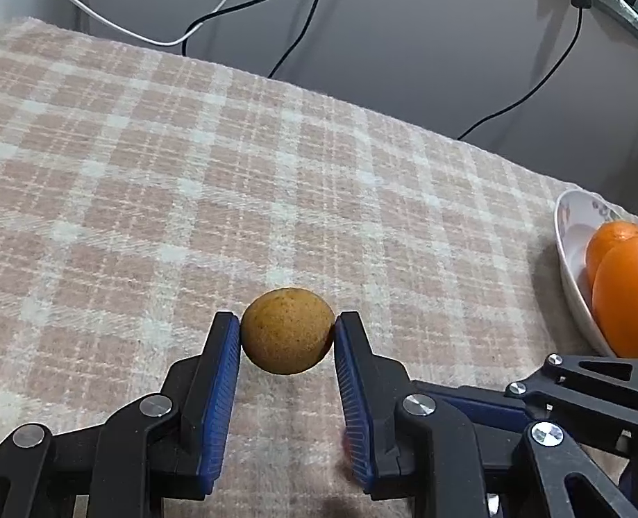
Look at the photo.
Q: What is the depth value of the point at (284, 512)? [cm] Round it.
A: About 13 cm
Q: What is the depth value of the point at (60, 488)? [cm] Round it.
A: About 6 cm
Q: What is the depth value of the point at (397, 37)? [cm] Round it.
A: About 41 cm
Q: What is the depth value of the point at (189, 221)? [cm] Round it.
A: About 19 cm
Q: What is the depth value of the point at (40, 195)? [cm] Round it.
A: About 16 cm
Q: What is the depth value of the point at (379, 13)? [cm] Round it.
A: About 38 cm
